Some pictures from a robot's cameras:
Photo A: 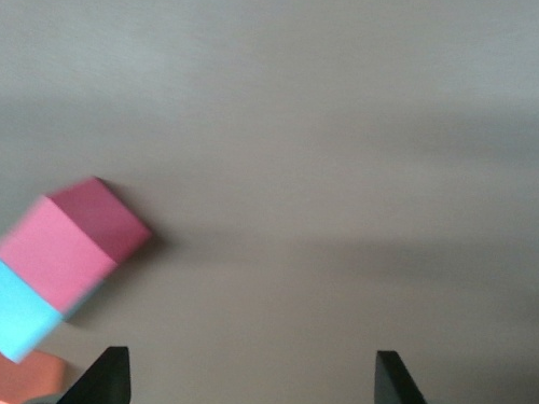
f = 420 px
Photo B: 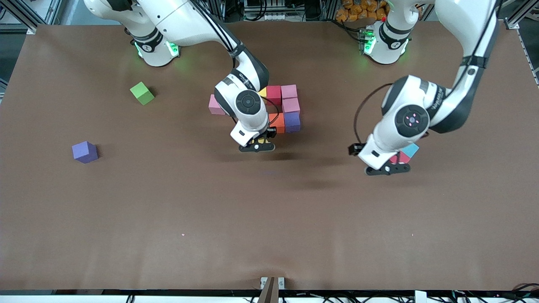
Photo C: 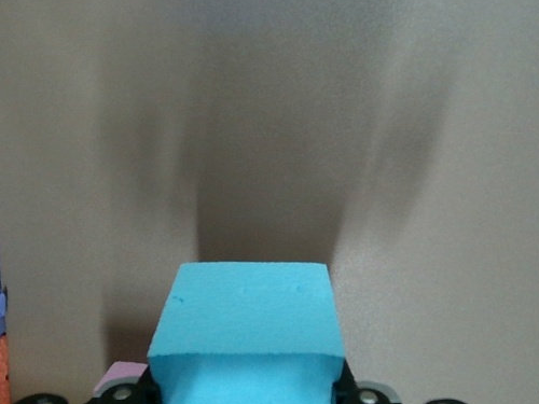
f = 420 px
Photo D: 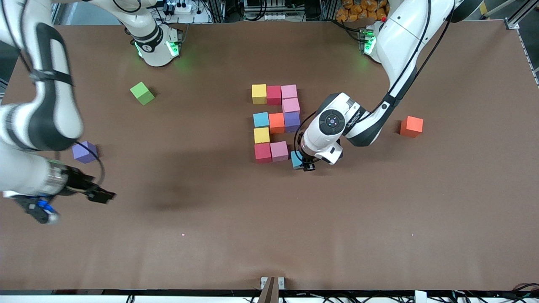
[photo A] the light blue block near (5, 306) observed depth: 289 mm
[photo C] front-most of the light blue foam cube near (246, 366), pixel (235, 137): the light blue foam cube near (246, 366)
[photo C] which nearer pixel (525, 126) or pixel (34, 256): pixel (525, 126)
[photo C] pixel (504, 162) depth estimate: 174 mm
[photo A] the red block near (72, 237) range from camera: 268 mm
